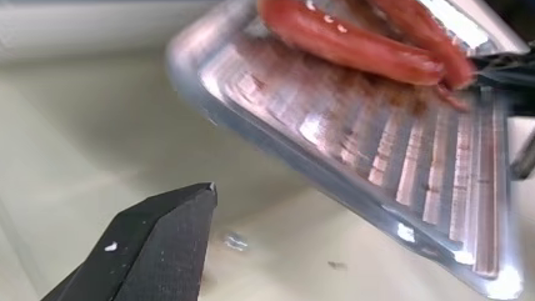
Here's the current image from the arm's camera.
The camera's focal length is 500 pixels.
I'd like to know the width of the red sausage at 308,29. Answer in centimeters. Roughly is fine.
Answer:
2 cm
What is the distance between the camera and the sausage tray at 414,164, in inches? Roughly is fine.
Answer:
8 in
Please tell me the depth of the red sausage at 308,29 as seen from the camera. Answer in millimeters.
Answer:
198 mm
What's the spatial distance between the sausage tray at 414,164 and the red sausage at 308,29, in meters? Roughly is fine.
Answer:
0.07 m
